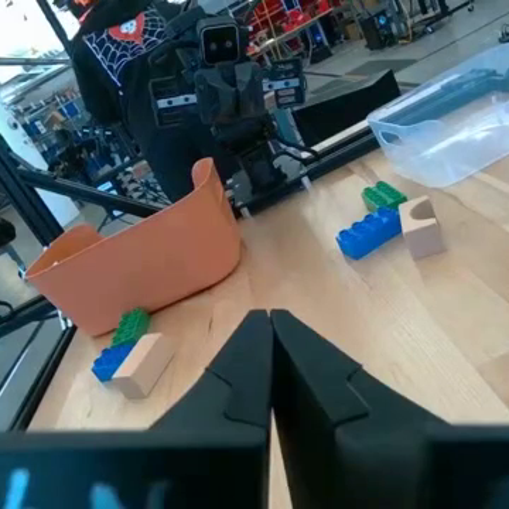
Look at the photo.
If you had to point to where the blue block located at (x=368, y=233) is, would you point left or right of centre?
right
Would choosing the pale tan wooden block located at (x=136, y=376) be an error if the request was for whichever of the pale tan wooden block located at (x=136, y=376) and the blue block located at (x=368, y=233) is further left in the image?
no
